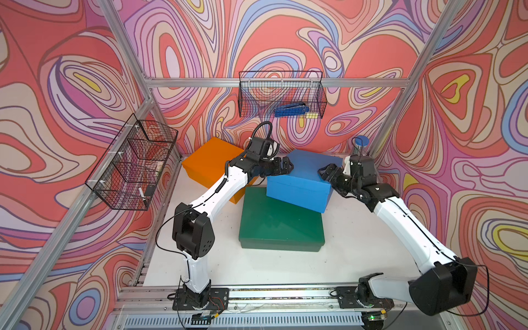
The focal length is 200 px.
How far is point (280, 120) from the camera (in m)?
1.092
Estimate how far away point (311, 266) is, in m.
0.826
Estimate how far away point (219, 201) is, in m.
0.520
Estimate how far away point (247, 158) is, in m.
0.671
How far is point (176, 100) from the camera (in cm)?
99.3
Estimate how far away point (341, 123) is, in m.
1.113
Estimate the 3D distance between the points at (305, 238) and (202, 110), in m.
0.789
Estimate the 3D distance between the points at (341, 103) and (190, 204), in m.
0.887
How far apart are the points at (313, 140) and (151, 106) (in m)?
0.863
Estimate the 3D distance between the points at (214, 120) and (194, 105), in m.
0.125
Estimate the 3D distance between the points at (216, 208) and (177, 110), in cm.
73.6
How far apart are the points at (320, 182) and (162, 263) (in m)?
0.721
